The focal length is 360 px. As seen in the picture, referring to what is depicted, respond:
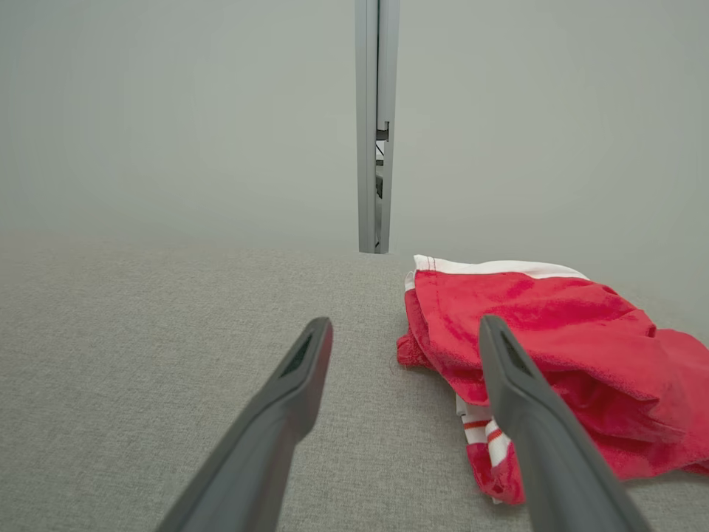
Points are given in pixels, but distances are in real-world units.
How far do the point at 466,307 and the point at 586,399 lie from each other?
8.6 cm

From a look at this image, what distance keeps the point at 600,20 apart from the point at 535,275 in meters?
0.416

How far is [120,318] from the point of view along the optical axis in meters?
0.324

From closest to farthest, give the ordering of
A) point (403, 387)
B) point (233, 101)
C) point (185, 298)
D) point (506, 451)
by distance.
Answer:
point (506, 451) → point (403, 387) → point (185, 298) → point (233, 101)

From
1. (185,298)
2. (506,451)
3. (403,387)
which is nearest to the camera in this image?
(506,451)

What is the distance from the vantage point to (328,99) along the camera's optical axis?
1.812 feet

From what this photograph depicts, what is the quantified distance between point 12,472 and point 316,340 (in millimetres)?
228

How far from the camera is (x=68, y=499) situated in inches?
7.65

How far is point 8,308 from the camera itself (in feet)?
1.101

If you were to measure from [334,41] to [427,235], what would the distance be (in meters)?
0.321

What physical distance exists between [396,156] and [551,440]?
539mm

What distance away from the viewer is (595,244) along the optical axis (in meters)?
0.581

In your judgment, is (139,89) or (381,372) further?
(139,89)

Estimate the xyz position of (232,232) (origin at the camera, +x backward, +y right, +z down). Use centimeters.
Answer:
(-66.8, -21.3, -5.9)

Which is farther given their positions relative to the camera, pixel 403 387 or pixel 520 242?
pixel 520 242

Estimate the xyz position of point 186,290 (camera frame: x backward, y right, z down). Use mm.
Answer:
(-362, -157, 23)

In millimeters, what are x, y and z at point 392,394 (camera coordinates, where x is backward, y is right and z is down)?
(-248, 26, 88)

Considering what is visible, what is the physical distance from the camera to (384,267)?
406 mm

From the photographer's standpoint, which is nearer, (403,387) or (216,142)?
(403,387)

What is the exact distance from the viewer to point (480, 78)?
0.493 metres

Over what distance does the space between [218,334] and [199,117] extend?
1.401ft

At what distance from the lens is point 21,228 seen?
28.48 inches

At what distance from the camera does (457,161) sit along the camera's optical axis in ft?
1.799
